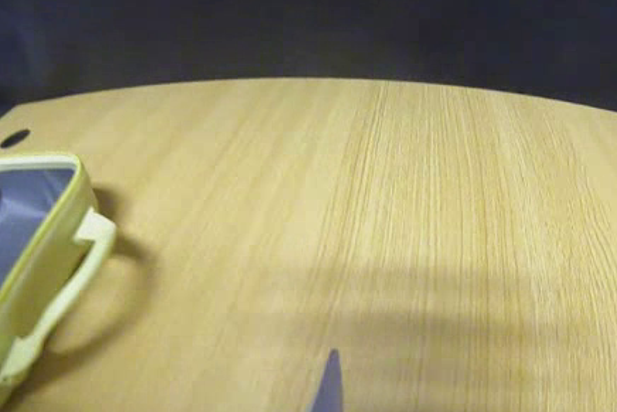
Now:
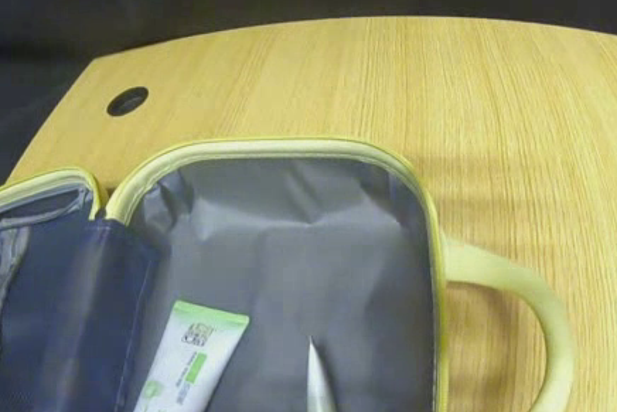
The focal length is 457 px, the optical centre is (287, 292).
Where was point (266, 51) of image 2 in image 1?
[110, 106]
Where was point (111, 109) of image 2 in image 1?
[2, 144]
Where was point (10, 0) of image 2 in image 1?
out of view
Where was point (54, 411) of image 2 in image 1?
out of view
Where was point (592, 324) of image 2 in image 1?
[207, 294]
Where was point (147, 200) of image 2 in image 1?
out of view
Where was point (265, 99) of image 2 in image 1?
[84, 140]
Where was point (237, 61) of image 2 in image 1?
[88, 113]
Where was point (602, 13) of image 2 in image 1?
[379, 55]
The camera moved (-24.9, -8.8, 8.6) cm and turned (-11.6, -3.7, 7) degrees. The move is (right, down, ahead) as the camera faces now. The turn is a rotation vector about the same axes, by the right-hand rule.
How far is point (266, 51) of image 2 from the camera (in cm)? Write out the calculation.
Same point in image 1: (110, 106)
Lens distortion: too large to triangulate
Estimated depth ~ 46.0 cm
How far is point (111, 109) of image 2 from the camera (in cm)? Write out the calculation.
Same point in image 1: (2, 144)
Lens distortion: too large to triangulate
Estimated depth ~ 48.4 cm
